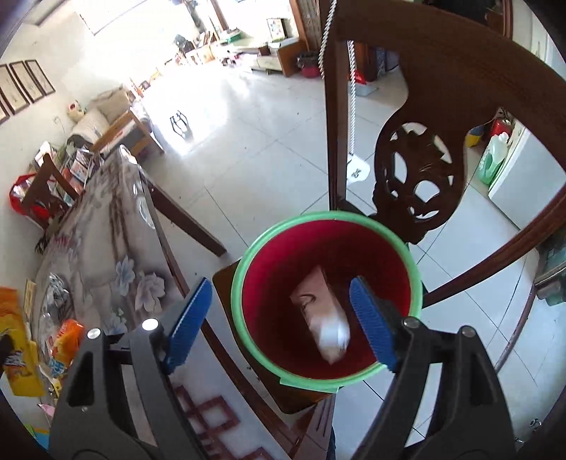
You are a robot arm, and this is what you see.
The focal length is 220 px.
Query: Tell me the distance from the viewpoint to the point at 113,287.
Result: It's about 9.9 inches away.
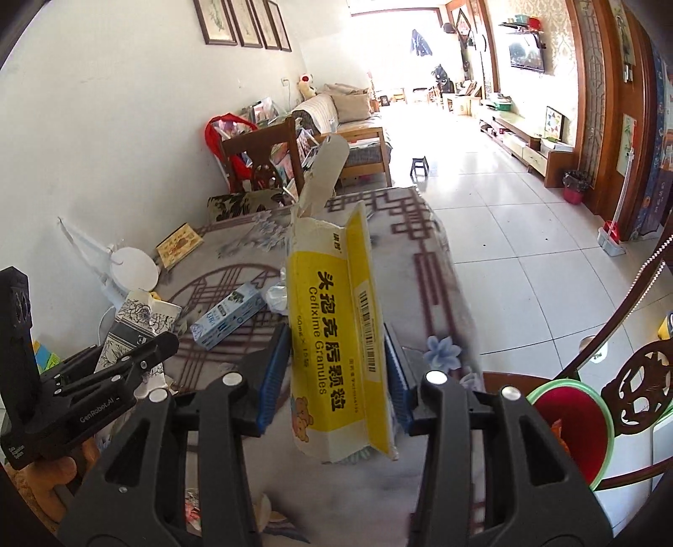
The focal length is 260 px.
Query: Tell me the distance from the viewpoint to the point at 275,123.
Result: It's about 62.2 inches away.
